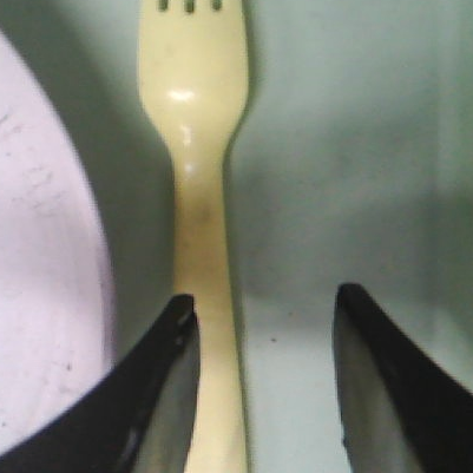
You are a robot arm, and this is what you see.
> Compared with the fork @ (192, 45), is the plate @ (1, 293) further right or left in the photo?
left
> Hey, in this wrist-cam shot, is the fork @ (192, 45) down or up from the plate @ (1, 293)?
up
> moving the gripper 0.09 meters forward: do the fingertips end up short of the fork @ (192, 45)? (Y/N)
N
